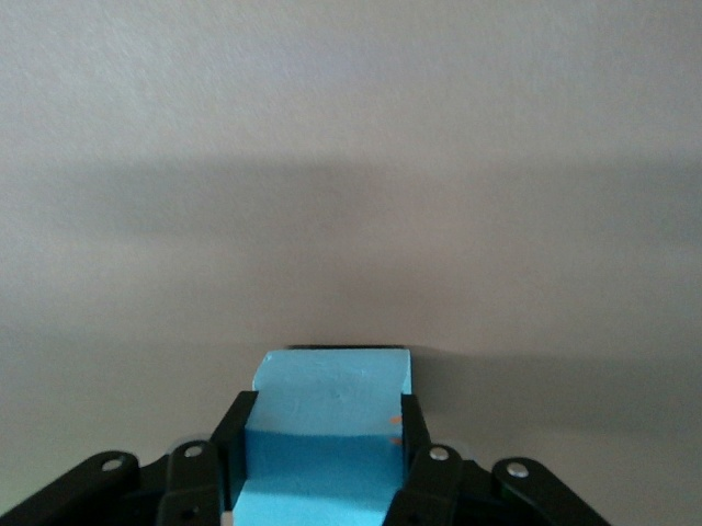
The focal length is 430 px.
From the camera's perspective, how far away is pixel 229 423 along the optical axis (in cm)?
13.4

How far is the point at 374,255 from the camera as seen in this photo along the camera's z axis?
6.65 inches

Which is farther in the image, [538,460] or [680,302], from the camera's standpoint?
[538,460]

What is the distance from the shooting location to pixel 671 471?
18.3 centimetres

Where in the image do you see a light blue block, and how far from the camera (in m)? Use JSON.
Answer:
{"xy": [329, 421], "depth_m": 0.130}

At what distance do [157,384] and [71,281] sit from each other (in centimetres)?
6.3

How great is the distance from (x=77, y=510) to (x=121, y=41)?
0.154 m

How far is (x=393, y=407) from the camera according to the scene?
0.451 ft

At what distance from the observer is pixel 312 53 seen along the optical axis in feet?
0.487

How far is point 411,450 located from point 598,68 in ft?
0.440

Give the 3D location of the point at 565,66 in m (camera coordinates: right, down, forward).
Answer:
(0.069, -0.066, 0.138)

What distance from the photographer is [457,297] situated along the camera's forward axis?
17.0cm

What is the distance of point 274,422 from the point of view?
0.131 meters

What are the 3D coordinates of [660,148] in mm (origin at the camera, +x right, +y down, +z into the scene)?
(103, -40, 142)

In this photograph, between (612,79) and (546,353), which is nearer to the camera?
(612,79)

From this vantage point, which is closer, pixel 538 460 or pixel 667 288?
pixel 667 288

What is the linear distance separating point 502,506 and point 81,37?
8.19 inches

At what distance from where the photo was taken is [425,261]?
0.167 meters
